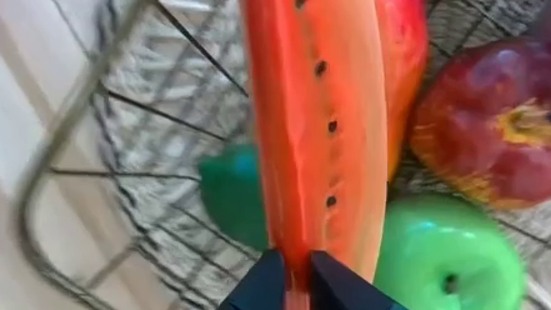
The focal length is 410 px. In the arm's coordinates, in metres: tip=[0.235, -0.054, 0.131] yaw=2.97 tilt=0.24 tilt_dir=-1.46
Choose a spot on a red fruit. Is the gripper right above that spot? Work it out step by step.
Red fruit: pixel (506, 123)
Spot straight below the gripper: (301, 206)
Offset right in the image: about 0.082 m
Offset up in the image: about 0.045 m
Image right, in the arm's axes = (cos(yaw), sin(yaw)) = (cos(2.97), sin(2.97)) = (-0.985, 0.171)
Image up, in the arm's axes = (-sin(yaw), cos(yaw)) = (-0.171, -0.985)
Move = offset right * image right + offset up * image up = 0.082 * (-0.985, 0.171) + 0.045 * (-0.171, -0.985) = (-0.088, -0.030) m
New position = tip + move = (0.235, -0.054) + (-0.088, -0.030) = (0.147, -0.084) m
Length of the move = sqrt((-0.088)^2 + (-0.030)^2) = 0.093 m
Lined up (within 0.02 m)? 0.093 >= 0.02, so no
